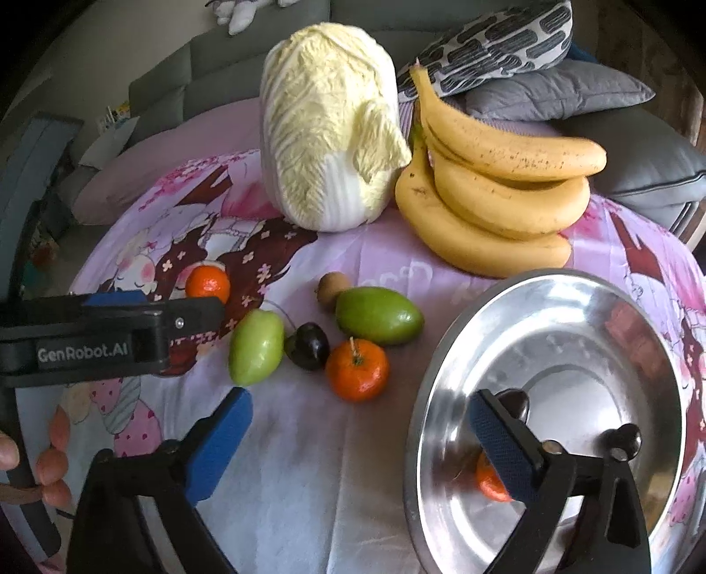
What distance separates point <149, 236> from the camera?
Answer: The camera sees point <149, 236> at a depth of 27.6 cm.
If I'm looking through this camera, how far away is point <414, 95>?
Answer: The distance between the lens and point <414, 95> is 38.3 cm.
How far apart are point <133, 394> and point <419, 341> in real space, point to point?
Answer: A string stretched from point <133, 394> to point <419, 341> would measure 25.2 cm.
